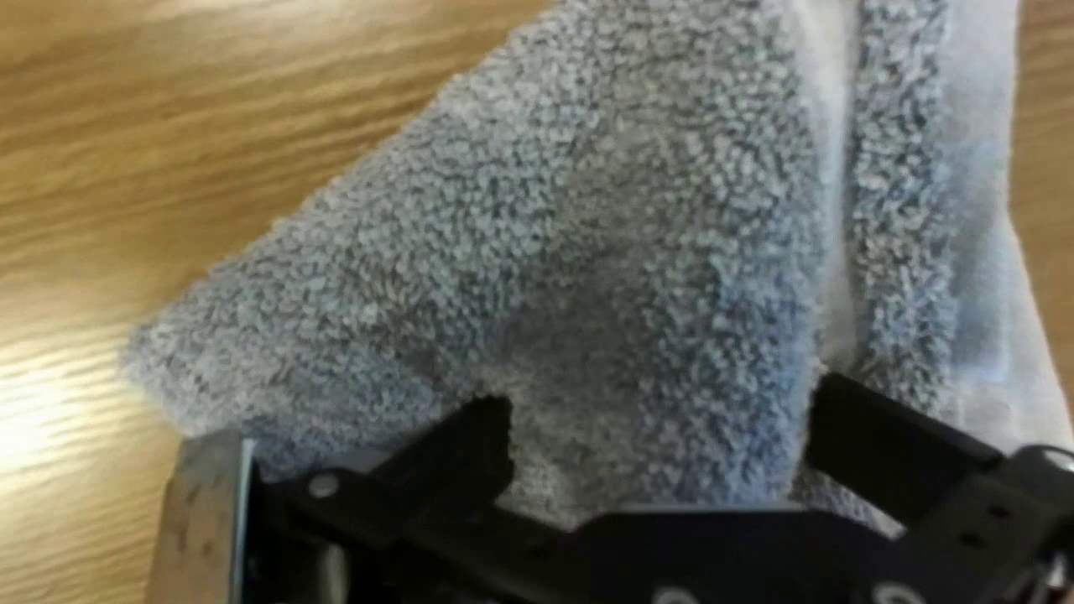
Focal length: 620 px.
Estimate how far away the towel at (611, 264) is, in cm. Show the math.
Real size ≈ 17.0 cm
Endpoints: (218, 264), (1024, 264)
Apparent size = 1024 − 218 = 806 px
Depth = focal length × real size ÷ apparent size = 620 × 17.0 ÷ 806 = 13.1 cm
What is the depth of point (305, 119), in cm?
12.1
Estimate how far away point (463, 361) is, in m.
0.131
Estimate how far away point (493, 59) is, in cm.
11.7
